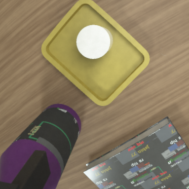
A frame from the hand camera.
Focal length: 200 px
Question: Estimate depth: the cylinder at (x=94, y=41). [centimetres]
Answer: I'd estimate 20.4 cm.

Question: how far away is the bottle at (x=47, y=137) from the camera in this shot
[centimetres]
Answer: Around 19.7 cm.

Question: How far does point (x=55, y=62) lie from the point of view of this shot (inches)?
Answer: Point (x=55, y=62) sits about 9.8 in away.

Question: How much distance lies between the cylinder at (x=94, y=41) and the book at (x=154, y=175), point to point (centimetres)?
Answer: It comes to 20.2 cm.

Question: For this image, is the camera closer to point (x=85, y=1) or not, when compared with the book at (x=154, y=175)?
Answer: yes

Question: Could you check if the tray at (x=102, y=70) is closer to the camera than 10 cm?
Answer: no

